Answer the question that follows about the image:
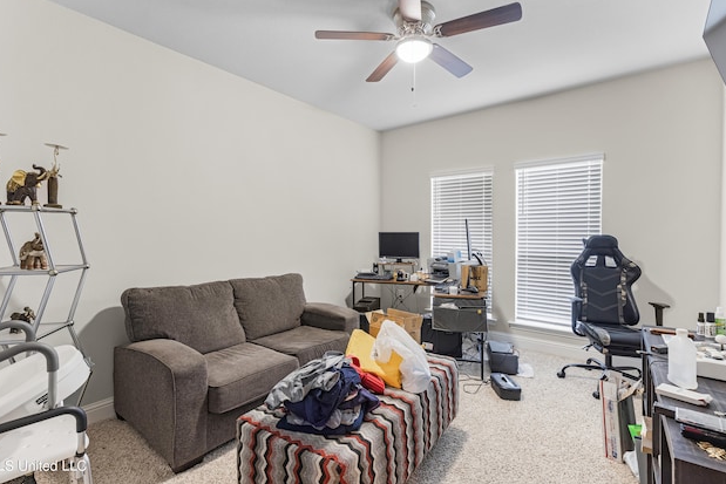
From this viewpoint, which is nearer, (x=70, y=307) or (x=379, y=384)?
(x=379, y=384)

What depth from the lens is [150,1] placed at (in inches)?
84.7

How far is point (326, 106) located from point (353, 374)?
3249 millimetres

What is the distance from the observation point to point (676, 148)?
3026 millimetres

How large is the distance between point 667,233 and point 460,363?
224 cm

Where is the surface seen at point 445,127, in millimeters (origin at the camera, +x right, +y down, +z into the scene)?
(1063, -1492, 4373)

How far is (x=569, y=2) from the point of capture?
7.09 ft

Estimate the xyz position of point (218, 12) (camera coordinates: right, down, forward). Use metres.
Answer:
(-0.98, -1.55, 2.25)

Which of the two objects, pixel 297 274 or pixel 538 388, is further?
pixel 297 274

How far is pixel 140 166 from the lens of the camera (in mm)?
2586

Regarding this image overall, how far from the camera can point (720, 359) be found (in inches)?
60.1

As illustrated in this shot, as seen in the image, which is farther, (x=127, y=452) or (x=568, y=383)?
(x=568, y=383)

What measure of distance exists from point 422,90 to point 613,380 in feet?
9.71

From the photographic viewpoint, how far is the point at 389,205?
495 cm

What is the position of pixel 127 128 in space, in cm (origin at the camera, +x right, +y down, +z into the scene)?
(-177, -86, 251)

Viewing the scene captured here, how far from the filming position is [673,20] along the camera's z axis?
234cm

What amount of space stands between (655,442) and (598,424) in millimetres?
1110

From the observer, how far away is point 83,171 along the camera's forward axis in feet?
7.58

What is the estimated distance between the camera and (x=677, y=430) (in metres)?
1.12

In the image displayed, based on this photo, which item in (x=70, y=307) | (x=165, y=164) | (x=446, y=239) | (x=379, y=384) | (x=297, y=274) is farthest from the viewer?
(x=446, y=239)

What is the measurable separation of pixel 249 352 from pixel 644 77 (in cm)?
422

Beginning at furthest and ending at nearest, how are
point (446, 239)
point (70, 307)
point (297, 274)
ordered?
point (446, 239), point (297, 274), point (70, 307)

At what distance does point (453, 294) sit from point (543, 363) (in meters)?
1.16
